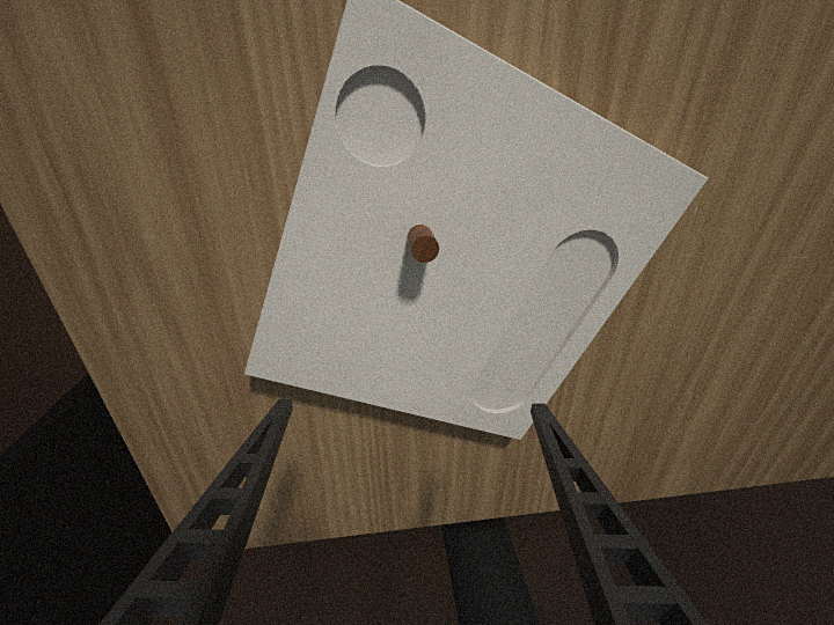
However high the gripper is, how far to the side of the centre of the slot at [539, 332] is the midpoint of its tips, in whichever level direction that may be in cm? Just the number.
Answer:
7
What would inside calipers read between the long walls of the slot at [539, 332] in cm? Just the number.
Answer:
4
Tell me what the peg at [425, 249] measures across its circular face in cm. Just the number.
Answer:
1
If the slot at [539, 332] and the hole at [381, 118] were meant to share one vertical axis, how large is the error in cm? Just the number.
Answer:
12
